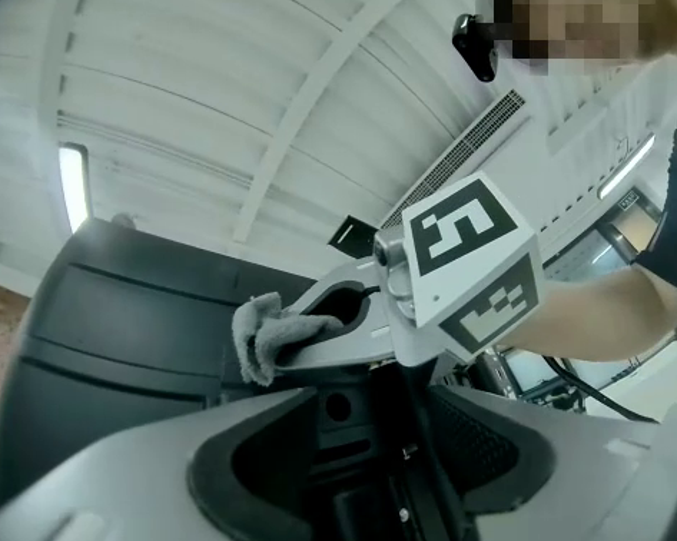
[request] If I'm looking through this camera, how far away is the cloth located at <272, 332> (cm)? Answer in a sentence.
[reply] It's roughly 14.3cm from the lens.
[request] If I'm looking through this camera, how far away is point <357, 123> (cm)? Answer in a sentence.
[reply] It's roughly 127.0cm from the lens.
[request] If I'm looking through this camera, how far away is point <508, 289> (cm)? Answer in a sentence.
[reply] It's roughly 8.4cm from the lens.
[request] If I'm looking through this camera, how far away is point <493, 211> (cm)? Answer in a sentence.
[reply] It's roughly 9.3cm from the lens.
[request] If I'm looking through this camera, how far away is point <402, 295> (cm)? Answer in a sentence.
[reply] It's roughly 12.8cm from the lens.
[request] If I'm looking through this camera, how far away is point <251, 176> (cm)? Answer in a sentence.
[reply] It's roughly 144.0cm from the lens.
